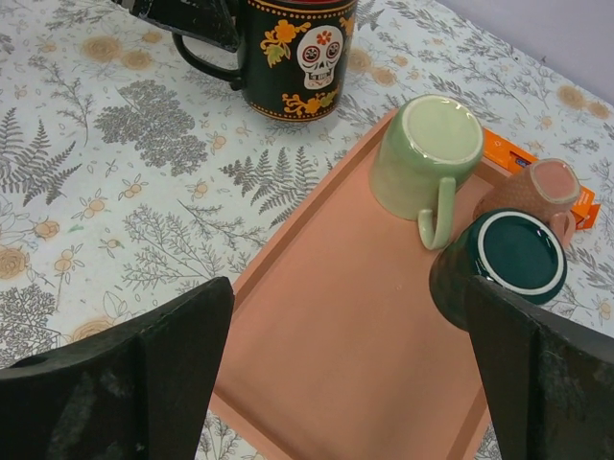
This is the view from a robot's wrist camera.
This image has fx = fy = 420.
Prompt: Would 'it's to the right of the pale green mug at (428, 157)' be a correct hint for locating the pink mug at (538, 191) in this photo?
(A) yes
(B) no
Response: A

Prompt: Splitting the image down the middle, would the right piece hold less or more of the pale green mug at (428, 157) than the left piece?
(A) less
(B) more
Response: B

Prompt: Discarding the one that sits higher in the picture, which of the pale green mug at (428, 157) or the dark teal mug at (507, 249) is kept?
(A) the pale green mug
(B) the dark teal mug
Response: B

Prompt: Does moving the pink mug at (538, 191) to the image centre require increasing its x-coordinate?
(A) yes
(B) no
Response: B

